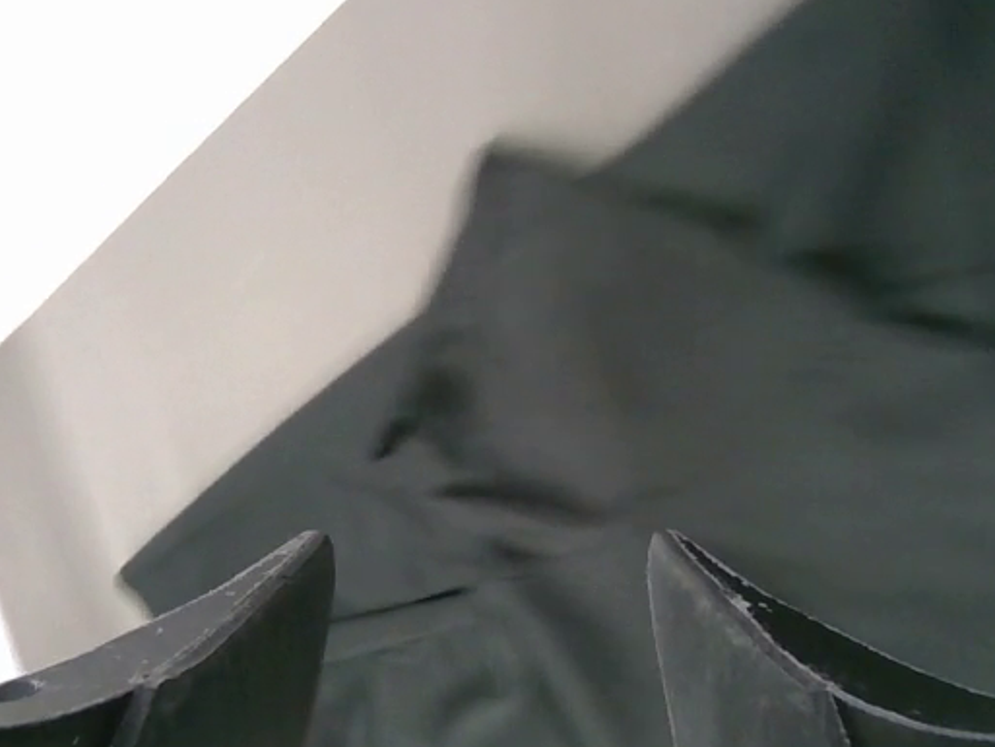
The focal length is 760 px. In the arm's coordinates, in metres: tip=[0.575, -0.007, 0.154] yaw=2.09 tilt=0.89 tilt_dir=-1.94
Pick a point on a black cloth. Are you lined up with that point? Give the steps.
Black cloth: pixel (815, 336)
Spot straight below the gripper: (730, 437)
Gap right in the image ≈ 0.024 m
Gap up in the image ≈ 0.034 m
Image right, in the arm's axes = (cos(yaw), sin(yaw)) = (cos(2.09), sin(2.09)) = (-0.496, 0.868)
Image up, in the arm's axes = (-sin(yaw), cos(yaw)) = (-0.868, -0.496)
Move = gap right × image right + gap up × image up = 0.024 × (-0.496, 0.868) + 0.034 × (-0.868, -0.496) = (-0.041, 0.004) m
Target = tip + move = (0.575, -0.007) + (-0.041, 0.004) = (0.534, -0.003) m
Length of the move = √((-0.041)² + 0.004²) = 0.041 m
Lined up (within 0.02 m)? 0.041 ≥ 0.02, so no
